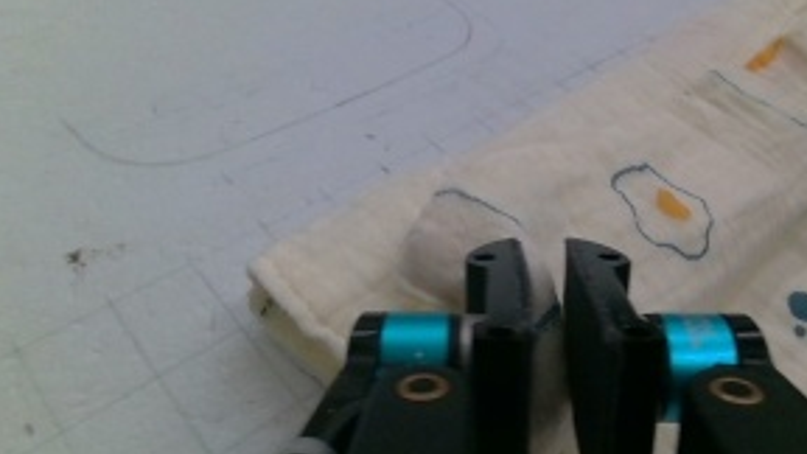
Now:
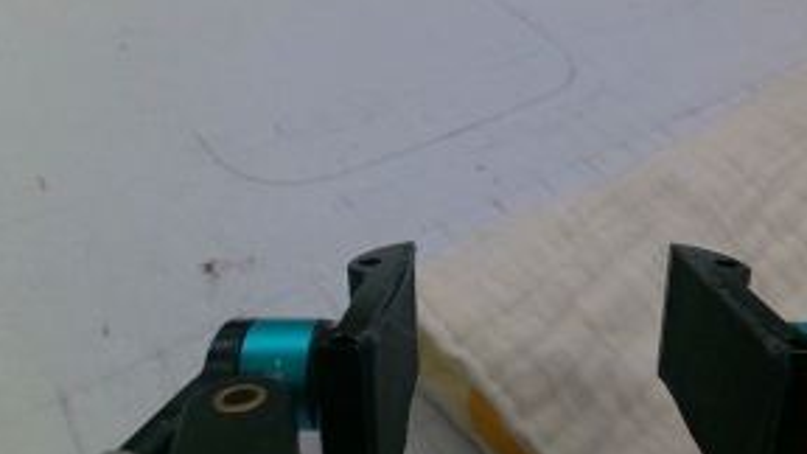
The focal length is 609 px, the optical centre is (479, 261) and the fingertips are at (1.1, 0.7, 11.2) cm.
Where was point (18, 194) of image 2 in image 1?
out of view
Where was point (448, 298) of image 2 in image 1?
[312, 276]
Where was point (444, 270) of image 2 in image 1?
[309, 246]
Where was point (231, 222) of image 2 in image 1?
[100, 209]
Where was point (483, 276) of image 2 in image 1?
[350, 250]
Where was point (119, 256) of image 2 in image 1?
out of view
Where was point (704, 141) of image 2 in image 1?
[591, 95]
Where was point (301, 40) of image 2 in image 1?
[181, 15]
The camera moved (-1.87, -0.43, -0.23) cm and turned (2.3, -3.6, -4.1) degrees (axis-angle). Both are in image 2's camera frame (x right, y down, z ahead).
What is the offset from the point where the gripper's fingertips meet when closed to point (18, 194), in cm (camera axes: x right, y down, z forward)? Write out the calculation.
In image 1: out of view, so can't triangulate
Estimated depth ≈ 16.1 cm
Right of the camera ≈ -12.4 cm
Down from the camera ≈ -1.8 cm
From the fingertips = (right, down, depth) − fingertips = (-12.4, -1.8, 16.1) − (1.1, 0.7, 11.2) = (-13.5, -2.5, 4.9) cm
Would closing now pinch that exact spot? no
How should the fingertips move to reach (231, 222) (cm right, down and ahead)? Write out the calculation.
In image 1: (100, 209)
Lens distortion: small
With the camera's turn undone = (100, 209) rotated by (-2.3, 3.6, 4.1) degrees = (156, 210)
Parallax in x = 156 − 231 = -75 px
Pixels from centre = 156 − 479 = -323 px
Depth = (focal length × move right − pixels from centre × move ahead) ÷ parallax = (609 × (-1.87) − (-323) × (-0.23)) ÷ (-75) = (-1138.83 − 74.29) ÷ (-75) = -1213.12 ÷ (-75) = 16.2 cm
Right of the camera = (x − centre x) × depth ÷ focal length = (231 − 479) × 16.2 ÷ 609 = -6.6 cm
Down from the camera = (y − centre y) × depth ÷ focal length = (222 − 261) × 16.2 ÷ 609 = -1.0 cm
From the fingertips = (right, down, depth) − fingertips = (-6.6, -1.0, 16.2) − (1.1, 0.7, 11.2) = (-7.7, -1.7, 5.0) cm
Would closing now pinch that exact spot? no
